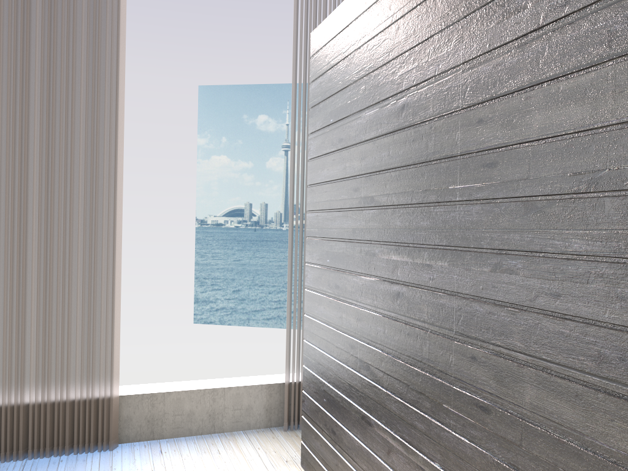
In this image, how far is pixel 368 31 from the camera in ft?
6.76

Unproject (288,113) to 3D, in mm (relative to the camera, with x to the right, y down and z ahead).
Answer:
(-1522, -7317, 32527)

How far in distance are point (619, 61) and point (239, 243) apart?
3251 centimetres

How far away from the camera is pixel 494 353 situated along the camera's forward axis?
1352 millimetres

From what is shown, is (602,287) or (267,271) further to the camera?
(267,271)

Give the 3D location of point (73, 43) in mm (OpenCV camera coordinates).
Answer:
(-1205, -962, 2730)

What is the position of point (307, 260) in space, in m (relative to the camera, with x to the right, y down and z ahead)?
(-0.03, 0.12, 2.66)

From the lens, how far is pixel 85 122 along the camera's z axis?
276 centimetres

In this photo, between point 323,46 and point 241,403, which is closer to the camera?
point 323,46

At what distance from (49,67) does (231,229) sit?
30.7 metres

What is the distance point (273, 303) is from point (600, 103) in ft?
106

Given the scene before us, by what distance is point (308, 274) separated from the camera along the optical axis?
2639mm

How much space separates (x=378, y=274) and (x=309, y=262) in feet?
2.46

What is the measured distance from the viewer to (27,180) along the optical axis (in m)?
2.68

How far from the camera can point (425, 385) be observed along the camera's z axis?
64.4 inches

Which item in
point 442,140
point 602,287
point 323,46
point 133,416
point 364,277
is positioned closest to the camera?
point 602,287

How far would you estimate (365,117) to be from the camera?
6.79 ft

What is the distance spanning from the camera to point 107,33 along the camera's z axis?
278cm

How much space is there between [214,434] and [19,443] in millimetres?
981

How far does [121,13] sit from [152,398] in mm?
2047

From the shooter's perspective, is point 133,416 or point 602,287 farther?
point 133,416

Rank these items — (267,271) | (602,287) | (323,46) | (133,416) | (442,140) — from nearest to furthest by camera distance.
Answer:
(602,287), (442,140), (323,46), (133,416), (267,271)

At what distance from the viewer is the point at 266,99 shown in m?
32.7
